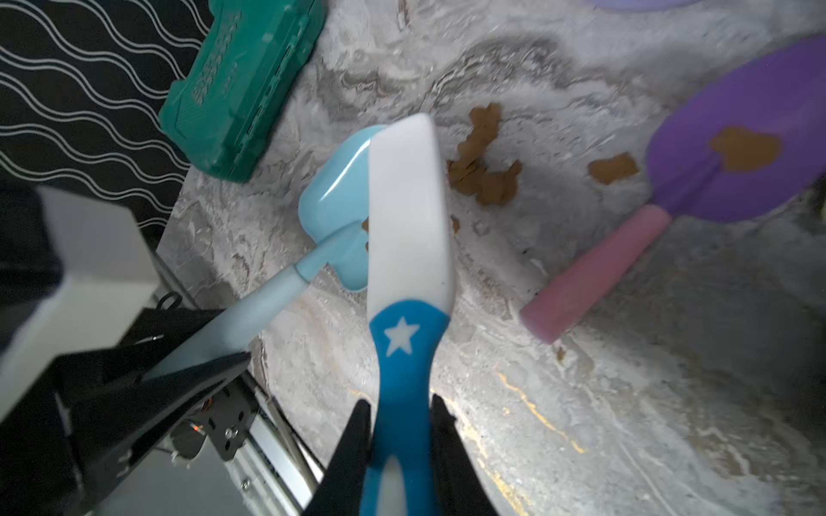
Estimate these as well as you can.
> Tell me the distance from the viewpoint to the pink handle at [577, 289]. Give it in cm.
17.3cm
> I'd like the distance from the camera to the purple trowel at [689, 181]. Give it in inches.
7.0in
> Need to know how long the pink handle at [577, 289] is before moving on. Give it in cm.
10.5cm
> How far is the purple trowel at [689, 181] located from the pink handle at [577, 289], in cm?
9.4cm
